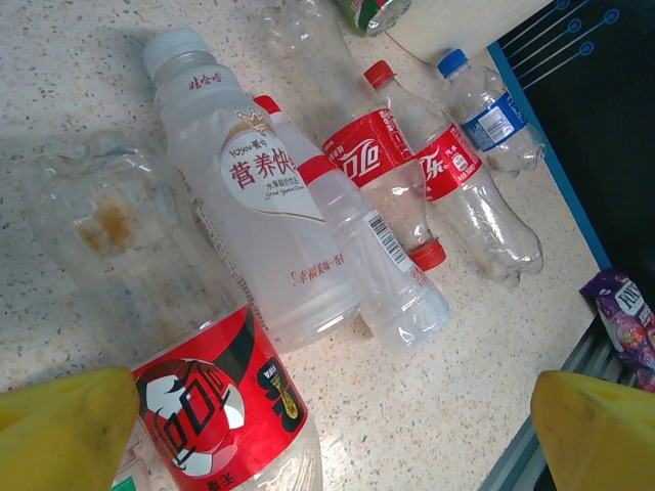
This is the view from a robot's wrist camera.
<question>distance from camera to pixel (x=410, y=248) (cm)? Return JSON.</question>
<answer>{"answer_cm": 31.5}</answer>
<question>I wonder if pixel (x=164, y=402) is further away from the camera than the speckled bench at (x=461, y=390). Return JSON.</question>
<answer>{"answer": false}</answer>
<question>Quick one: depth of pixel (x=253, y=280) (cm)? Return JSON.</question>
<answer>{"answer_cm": 21.6}</answer>
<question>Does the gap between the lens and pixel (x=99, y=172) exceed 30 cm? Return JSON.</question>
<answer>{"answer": false}</answer>
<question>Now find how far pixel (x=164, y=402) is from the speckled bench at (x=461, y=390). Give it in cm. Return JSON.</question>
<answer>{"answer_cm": 26.1}</answer>
